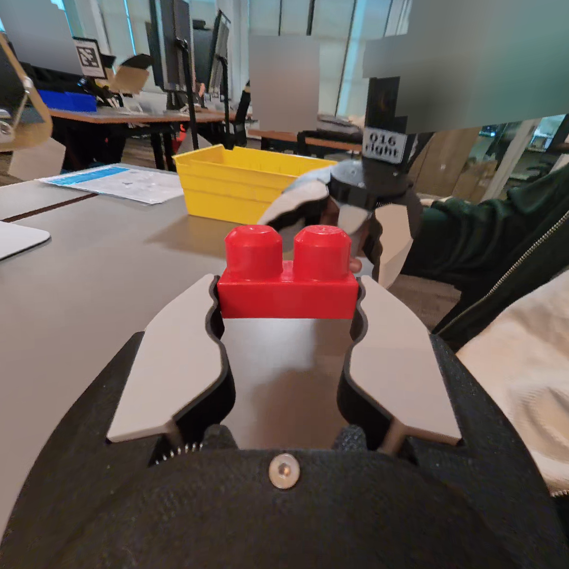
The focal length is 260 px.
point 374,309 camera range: 9.8 cm
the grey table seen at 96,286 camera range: 31.0 cm
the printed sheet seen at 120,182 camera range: 64.6 cm
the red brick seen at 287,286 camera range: 11.5 cm
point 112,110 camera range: 231.6 cm
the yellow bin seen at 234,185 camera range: 45.9 cm
